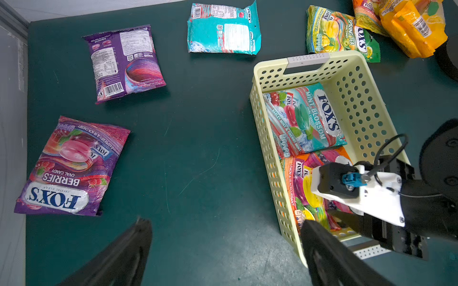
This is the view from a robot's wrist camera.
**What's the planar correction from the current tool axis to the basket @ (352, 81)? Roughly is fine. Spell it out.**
Twenty-five centimetres right, four centimetres up

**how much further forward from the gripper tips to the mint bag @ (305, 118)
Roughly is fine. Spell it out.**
Twenty-four centimetres

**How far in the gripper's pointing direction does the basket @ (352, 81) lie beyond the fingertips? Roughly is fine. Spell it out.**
Twenty-six centimetres

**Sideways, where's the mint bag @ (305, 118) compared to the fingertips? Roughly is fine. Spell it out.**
Sixteen centimetres right

